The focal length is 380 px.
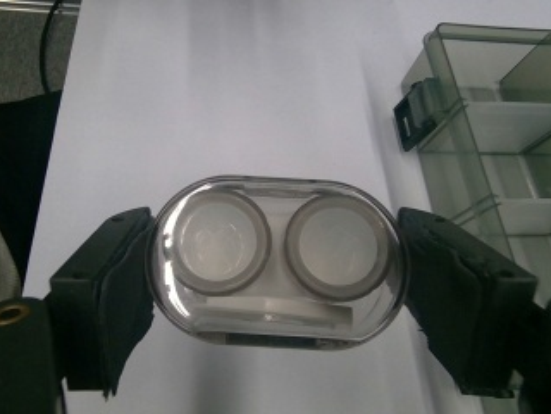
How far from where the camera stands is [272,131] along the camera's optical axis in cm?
20.2

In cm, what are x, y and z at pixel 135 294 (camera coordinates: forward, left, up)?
(7.6, 2.9, -1.8)

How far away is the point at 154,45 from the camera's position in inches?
8.28

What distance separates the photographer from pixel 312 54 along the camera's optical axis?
22.9 centimetres

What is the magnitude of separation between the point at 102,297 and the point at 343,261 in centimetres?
4.6

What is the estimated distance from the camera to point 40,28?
3.417 ft

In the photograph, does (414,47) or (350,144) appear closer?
(350,144)

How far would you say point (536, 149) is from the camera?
21.2 centimetres

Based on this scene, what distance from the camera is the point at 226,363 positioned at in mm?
154

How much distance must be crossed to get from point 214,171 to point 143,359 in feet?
0.30

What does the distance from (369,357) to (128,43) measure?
0.677 feet

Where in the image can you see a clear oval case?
(278,259)

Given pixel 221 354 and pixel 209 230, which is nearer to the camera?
pixel 209 230

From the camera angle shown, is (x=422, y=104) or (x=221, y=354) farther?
(x=422, y=104)

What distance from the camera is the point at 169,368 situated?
0.15 metres

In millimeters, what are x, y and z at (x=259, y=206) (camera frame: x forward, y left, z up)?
(81, 4, 0)

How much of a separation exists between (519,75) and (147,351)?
0.24 m

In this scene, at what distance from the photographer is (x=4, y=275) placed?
22.3 centimetres
